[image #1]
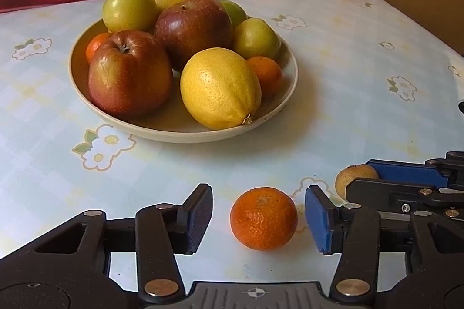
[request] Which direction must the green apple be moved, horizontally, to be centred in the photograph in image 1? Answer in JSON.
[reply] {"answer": "right"}
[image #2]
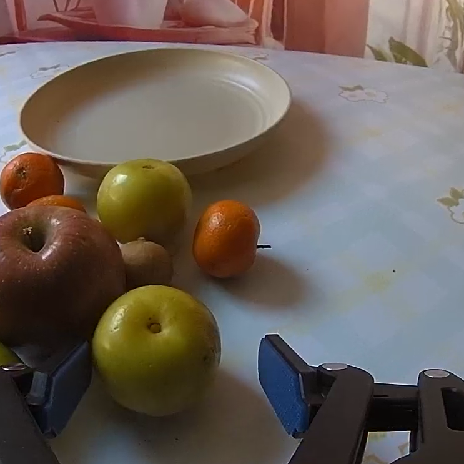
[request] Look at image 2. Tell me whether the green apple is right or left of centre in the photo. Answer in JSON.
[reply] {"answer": "left"}
